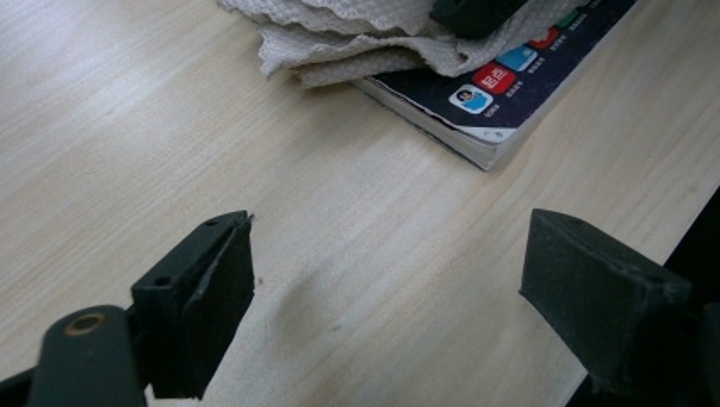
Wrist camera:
Q: In terms of distance from the camera, by what margin does the spot at pixel <651, 50> exceed the spot at pixel <595, 340>, in millimetres?
A: 79
Q: Give me the range from the camera to the spot at pixel <539, 321>. [millimetres]
A: 107
Q: the depth at the spot at pixel <155, 324>, in millimetres?
A: 62
Q: For this image, determine the depth of the spot at pixel <697, 216>. [millimetres]
A: 116
Q: Give me the depth of the spot at pixel <206, 31>. [millimetres]
A: 177
Q: From where this photo was taken, how far away is the spot at pixel <586, 277>, in millimetres?
A: 70
